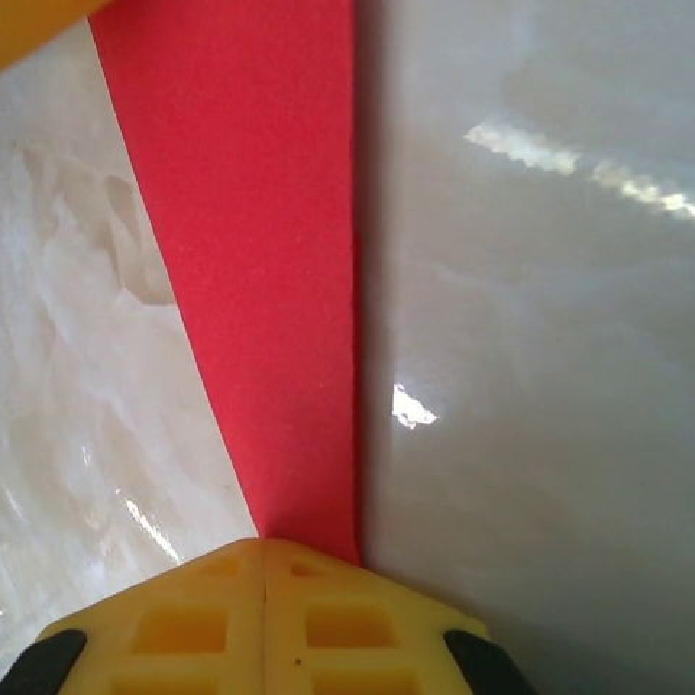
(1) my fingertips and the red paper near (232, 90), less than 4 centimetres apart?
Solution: no
